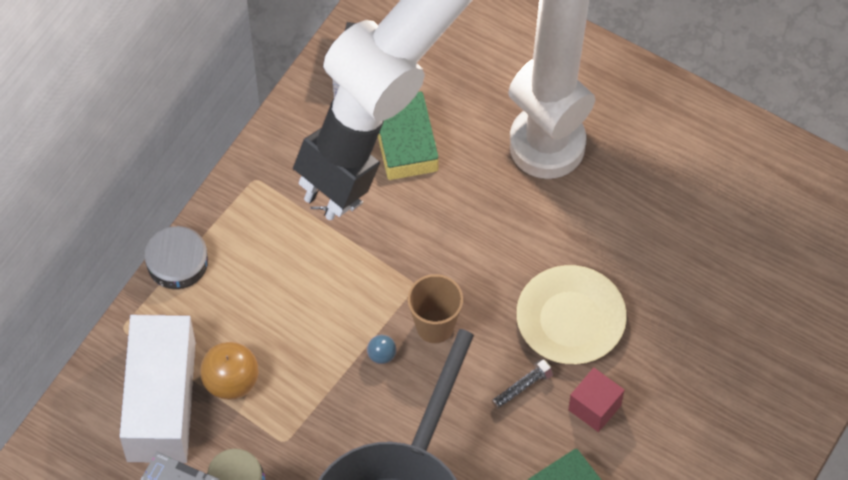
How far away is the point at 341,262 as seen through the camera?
3236mm

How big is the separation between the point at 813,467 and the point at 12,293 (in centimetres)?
133.9

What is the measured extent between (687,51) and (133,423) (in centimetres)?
182.6

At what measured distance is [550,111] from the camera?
315.8cm

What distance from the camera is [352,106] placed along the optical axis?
275.8cm

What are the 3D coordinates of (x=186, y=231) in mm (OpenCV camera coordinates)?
(-327, -12, 3219)

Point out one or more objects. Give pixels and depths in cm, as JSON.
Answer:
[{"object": "plate", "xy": [571, 314], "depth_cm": 319.4}, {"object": "cube", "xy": [596, 399], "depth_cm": 308.3}]

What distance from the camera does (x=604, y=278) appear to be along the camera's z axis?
10.508ft

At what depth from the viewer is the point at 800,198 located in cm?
328.3

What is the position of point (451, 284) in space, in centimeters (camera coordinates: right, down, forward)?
(3.7, 6.0, 313.3)

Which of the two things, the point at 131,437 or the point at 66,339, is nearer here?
the point at 131,437

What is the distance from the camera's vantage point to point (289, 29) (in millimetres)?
4535

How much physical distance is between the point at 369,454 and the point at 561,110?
53.7cm

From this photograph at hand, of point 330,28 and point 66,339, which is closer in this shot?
point 330,28

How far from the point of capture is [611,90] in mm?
3366

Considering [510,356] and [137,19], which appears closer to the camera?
[510,356]

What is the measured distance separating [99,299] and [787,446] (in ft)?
4.67

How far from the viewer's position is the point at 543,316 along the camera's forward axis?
319.3 centimetres
